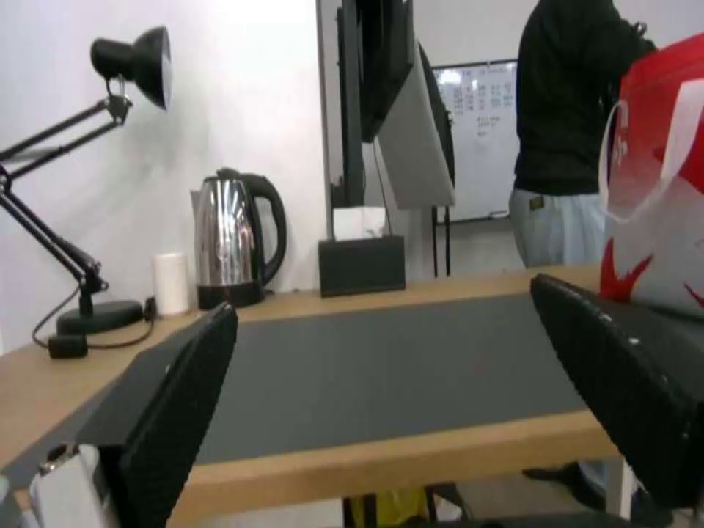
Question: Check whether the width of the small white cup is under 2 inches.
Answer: Nope.

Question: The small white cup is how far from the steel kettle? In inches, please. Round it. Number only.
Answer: 5

